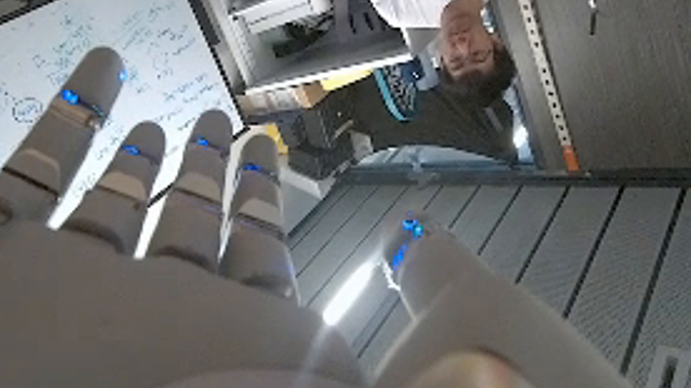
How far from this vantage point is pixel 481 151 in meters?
2.320

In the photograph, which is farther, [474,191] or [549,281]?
[474,191]

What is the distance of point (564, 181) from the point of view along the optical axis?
243.8 cm

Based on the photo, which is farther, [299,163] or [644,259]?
[299,163]

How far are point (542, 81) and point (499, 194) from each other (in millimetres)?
508

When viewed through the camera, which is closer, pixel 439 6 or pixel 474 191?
pixel 439 6

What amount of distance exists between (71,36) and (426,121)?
1.404 meters

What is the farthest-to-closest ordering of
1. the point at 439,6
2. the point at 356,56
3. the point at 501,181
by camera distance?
the point at 501,181
the point at 356,56
the point at 439,6

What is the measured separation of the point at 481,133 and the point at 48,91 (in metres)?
1.614

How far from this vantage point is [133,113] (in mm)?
1975

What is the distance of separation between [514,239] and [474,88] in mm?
597

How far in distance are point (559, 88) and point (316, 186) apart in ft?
3.766

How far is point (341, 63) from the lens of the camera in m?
2.124

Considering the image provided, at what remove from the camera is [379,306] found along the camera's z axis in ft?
7.336

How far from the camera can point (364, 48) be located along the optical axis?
2135mm

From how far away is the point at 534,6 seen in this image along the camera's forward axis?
2088mm

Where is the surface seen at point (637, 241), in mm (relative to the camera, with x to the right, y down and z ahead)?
(968, 134, 2023)

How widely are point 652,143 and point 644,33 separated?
0.404m

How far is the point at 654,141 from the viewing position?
85.14 inches

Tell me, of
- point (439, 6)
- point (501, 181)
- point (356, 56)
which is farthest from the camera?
point (501, 181)

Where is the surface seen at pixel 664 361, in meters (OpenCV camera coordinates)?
(0.838, 0.400, 1.646)

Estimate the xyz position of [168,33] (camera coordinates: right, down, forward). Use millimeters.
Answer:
(-696, -581, 2058)

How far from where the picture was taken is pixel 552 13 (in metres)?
2.072
